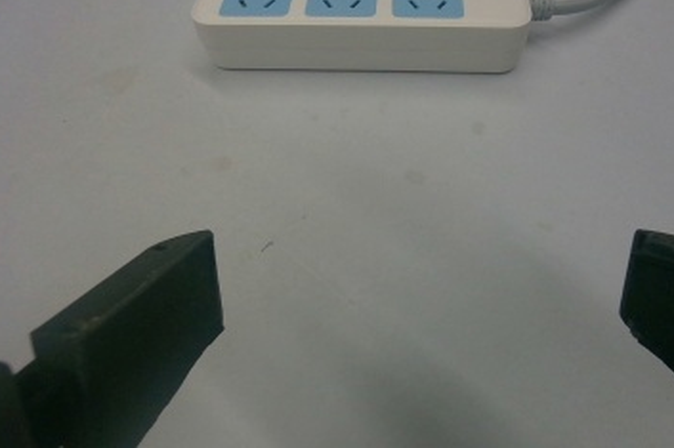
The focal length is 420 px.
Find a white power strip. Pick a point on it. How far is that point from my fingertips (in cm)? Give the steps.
Where the fingertips would meet: at (415, 243), depth ≈ 11.2 cm
White power strip: at (419, 31), depth ≈ 19.5 cm
Forward = object depth - fingertip depth = 19.5 - 11.2 = 8.3 cm
Right of the fingertips ≈ 0.8 cm
Down from the fingertips ≈ -9.5 cm
Total distance = √(forward² + right² + down²) = √(8.3² + 0.8² + (-9.5)²) = 12.6 cm
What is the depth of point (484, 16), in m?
0.20
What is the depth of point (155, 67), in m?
0.22
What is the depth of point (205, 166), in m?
0.19
